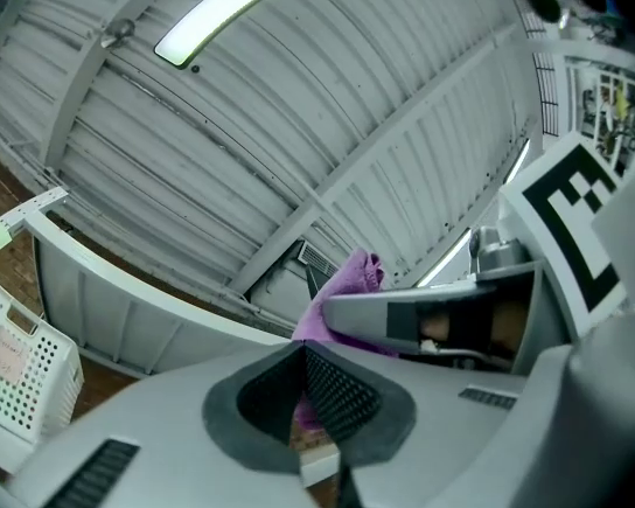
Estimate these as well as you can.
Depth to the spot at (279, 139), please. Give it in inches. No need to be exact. 44 in.
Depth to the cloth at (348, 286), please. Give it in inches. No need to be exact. 5 in.
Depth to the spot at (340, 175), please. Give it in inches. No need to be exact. 49 in.
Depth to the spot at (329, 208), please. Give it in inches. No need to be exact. 51 in.
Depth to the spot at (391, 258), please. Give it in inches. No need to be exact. 89 in.
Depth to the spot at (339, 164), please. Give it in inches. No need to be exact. 54 in.
